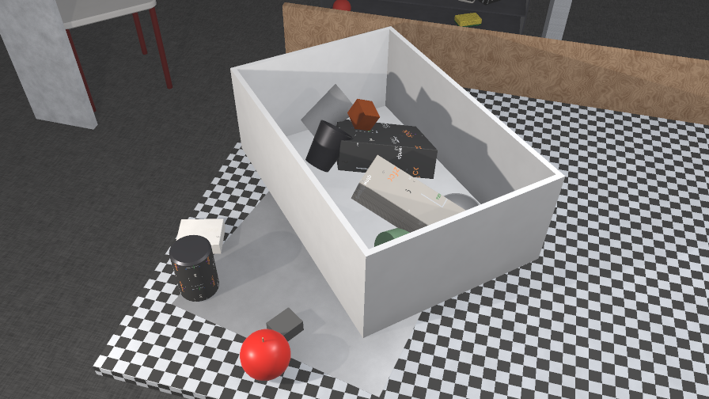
Question: Please tell me the depth of the point at (546, 147) as seen from the camera.
[1] 150 cm
[2] 319 cm
Answer: [1] 150 cm

Question: Where along the depth axis is the point at (388, 291), counting from the camera?
[1] 231 cm
[2] 507 cm
[3] 1114 cm
[4] 105 cm
Answer: [4] 105 cm

Question: Depth-wise, the cup at (326, 146) or the point at (571, 153): which comes first?
[1] the cup at (326, 146)
[2] the point at (571, 153)
Answer: [1] the cup at (326, 146)

Question: what's the real distance the block at (286, 324) to the box at (401, 197)
[1] 48 cm
[2] 76 cm
[3] 30 cm
Answer: [3] 30 cm

Question: Does the block at (286, 324) fall at a range of less than 240 cm from the camera?
[1] No
[2] Yes
Answer: [2] Yes

Question: Which lies at a shorter distance from the camera: the point at (147, 267) or the box at (401, 197)?
[1] the box at (401, 197)
[2] the point at (147, 267)
Answer: [1] the box at (401, 197)

Question: Let me know whether the point at (536, 206) is farther from the camera than 80 cm.
[1] No
[2] Yes
Answer: [2] Yes

Question: please estimate depth for the point at (365, 337)
[1] 58 cm
[2] 111 cm
Answer: [2] 111 cm

